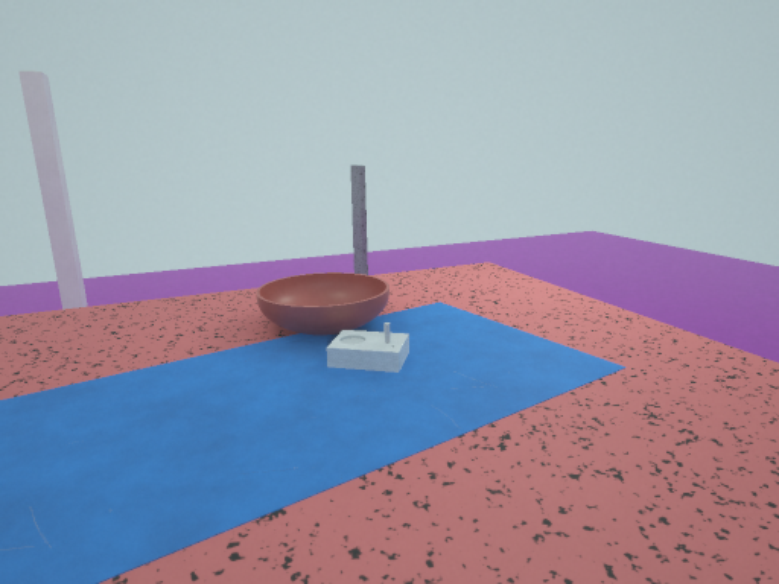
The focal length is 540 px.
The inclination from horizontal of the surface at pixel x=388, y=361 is 90°.
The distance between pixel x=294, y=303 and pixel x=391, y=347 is 10 inches.
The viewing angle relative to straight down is 75°.
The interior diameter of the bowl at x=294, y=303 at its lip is 7 inches.
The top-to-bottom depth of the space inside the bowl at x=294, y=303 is 2 inches.
